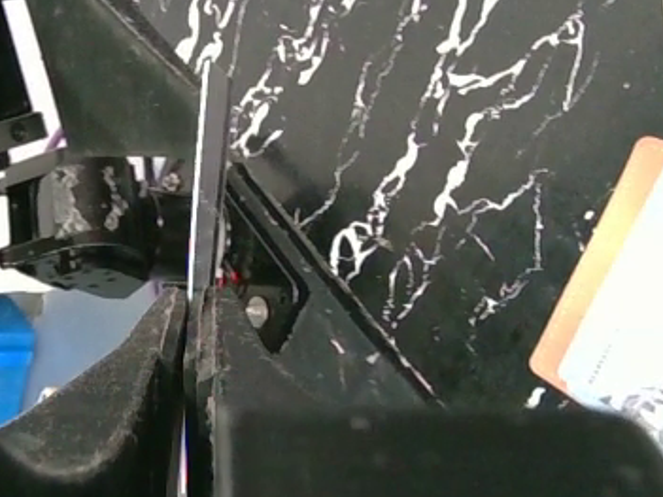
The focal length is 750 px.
Question: So how far is pixel 359,488 from pixel 378,137?
A) 77.6 centimeters
B) 38.1 centimeters
C) 54.4 centimeters
Answer: B)

Question: How far from the camera would you say pixel 359,488 is?
A) 3.3 centimeters
B) 22.2 centimeters
C) 6.2 centimeters
D) 11.8 centimeters
Answer: A)

Question: Relative to the camera, is pixel 378,137 farther off than pixel 614,214?
A) Yes
B) No
Answer: A)

Question: distance camera pixel 110,341
A) 64.7 centimeters
B) 19.1 centimeters
C) 35.1 centimeters
D) 119.2 centimeters
Answer: A)

Question: camera to pixel 654,269 longer than camera to pixel 391,314?
A) Yes
B) No
Answer: B)

Question: What's the range from the camera to pixel 492,350?
A) 16.8 centimeters
B) 34.6 centimeters
C) 71.3 centimeters
D) 8.1 centimeters
Answer: B)

Question: what's the real distance pixel 391,314 to pixel 492,350
A) 9.4 centimeters
B) 6.3 centimeters
Answer: B)

